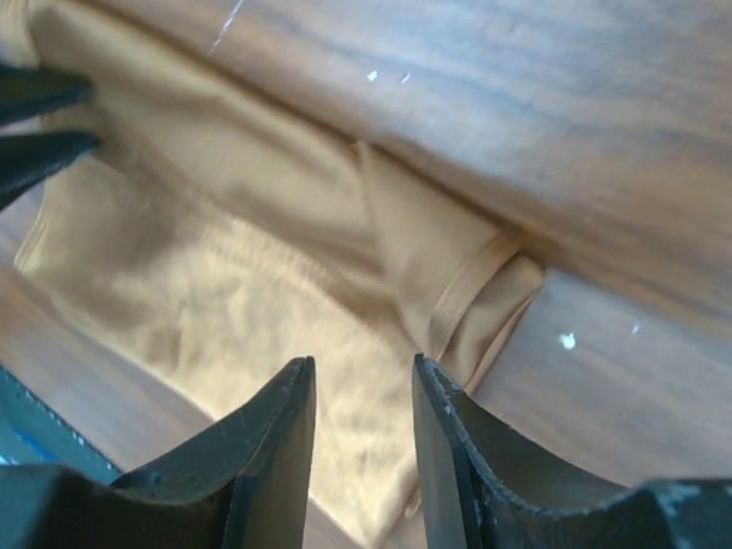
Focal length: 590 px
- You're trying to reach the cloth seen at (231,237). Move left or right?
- Left, that's it.
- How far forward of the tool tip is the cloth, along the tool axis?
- Looks like 3.8 inches.
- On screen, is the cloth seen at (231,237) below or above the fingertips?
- In the image, the cloth seen at (231,237) is above the fingertips.
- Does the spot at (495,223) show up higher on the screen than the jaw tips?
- Yes.
